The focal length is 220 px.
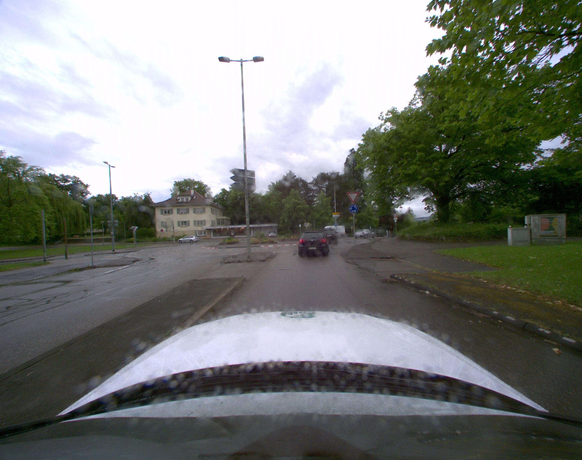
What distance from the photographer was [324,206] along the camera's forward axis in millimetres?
52539

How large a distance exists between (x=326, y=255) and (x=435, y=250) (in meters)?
5.55

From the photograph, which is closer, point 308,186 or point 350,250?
point 350,250

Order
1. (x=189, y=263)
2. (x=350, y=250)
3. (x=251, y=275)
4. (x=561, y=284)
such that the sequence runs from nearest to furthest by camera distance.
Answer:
1. (x=561, y=284)
2. (x=251, y=275)
3. (x=189, y=263)
4. (x=350, y=250)

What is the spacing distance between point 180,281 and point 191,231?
53980 millimetres

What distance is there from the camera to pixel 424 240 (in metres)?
17.6

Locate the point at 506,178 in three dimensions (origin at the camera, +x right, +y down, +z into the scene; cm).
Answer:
(1893, -441, 1948)

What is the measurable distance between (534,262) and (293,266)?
807 centimetres

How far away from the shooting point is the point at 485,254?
892cm

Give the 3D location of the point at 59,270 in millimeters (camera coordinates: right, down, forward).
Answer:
(-12287, 2138, 11360)

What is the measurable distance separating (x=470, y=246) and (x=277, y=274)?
10.3 m

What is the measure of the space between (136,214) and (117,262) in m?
49.5

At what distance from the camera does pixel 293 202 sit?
4814 centimetres

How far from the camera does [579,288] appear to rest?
4249mm

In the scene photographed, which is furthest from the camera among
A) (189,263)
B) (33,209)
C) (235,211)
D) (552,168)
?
(235,211)

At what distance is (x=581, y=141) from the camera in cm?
449

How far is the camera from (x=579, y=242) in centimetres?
944

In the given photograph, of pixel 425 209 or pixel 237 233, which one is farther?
pixel 237 233

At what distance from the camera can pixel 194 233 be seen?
56249mm

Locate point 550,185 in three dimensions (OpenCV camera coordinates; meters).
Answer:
(21.11, -3.49, 17.99)

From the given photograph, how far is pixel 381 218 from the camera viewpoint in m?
64.6

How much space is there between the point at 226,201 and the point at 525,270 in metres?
74.6

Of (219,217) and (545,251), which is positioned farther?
(219,217)
